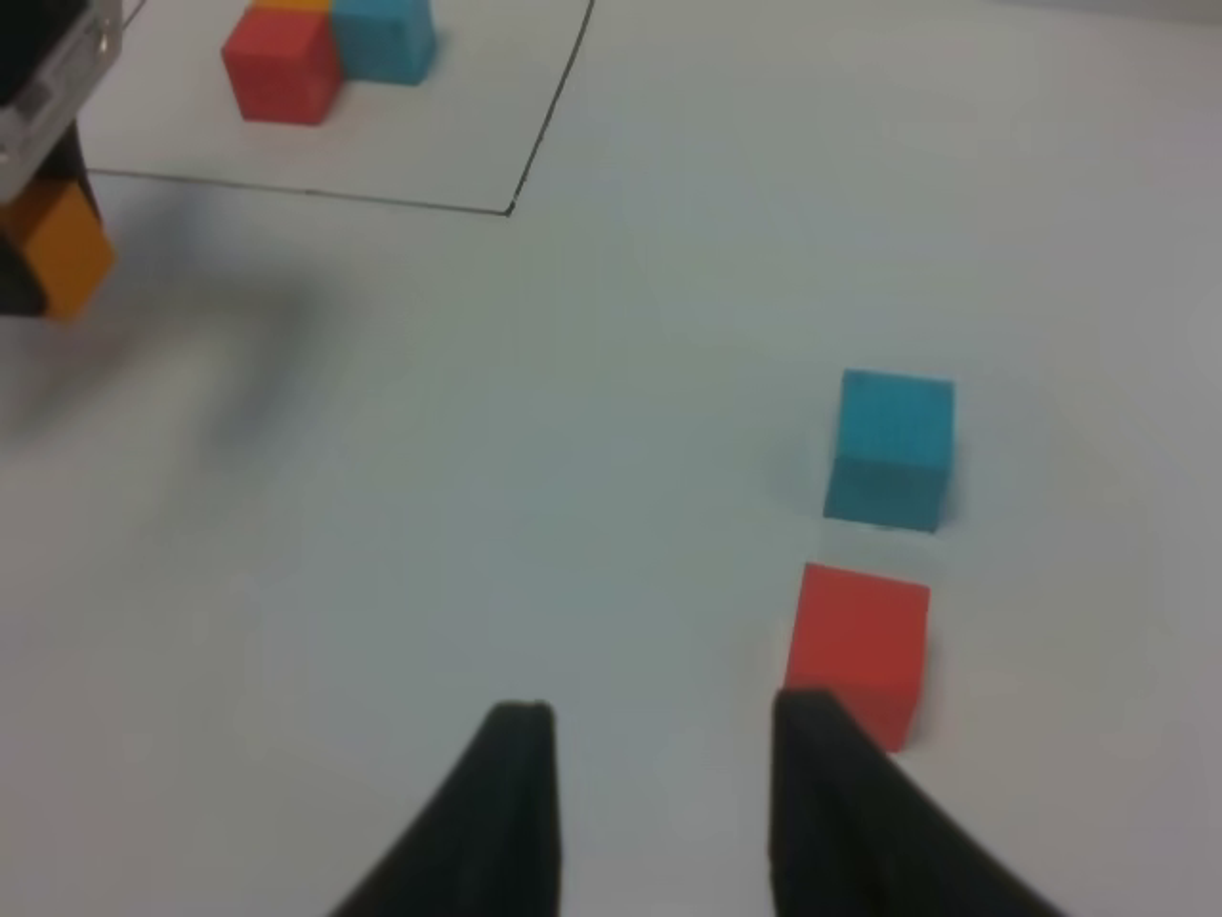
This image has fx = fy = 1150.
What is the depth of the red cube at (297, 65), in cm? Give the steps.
Real size ~ 5.5 cm
Edges: (226, 65), (340, 65)
Size in pixels = 340 - 226 = 114 px
Distance from the camera = focal length * real size / size in pixels = 1150 * 5.5 / 114 = 55.5 cm
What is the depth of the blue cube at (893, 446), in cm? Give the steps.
Real size ~ 5.4 cm
Edges: (882, 523), (904, 378)
Size in pixels = sqrt((904 - 882)**2 + (523 - 378)**2) = 147 px
Distance from the camera = focal length * real size / size in pixels = 1150 * 5.4 / 147 = 42.2 cm
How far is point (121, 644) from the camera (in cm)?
40.1
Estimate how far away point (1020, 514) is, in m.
0.43
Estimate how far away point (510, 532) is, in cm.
42.7
